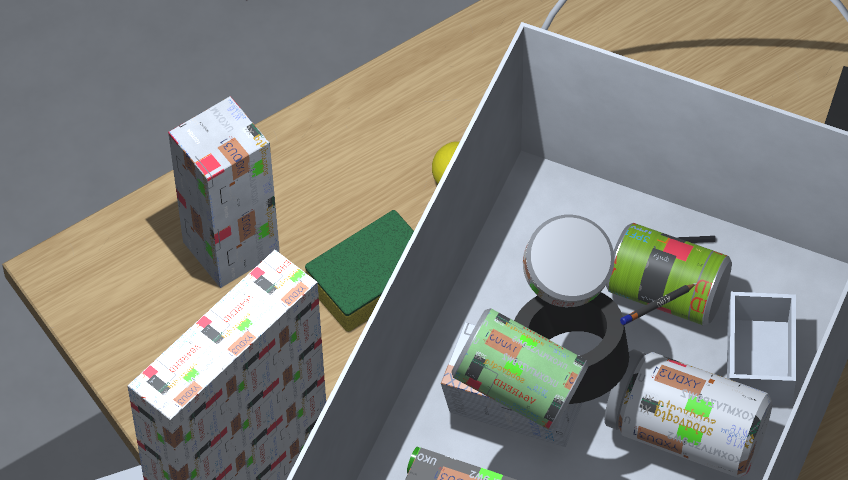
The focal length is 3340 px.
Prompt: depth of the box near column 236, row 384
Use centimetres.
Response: 302 cm

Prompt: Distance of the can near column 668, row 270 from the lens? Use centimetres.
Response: 331 cm

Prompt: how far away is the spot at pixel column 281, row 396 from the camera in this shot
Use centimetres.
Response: 312 cm

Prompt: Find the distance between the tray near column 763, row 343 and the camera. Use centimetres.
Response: 334 cm

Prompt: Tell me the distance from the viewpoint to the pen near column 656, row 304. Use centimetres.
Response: 320 cm

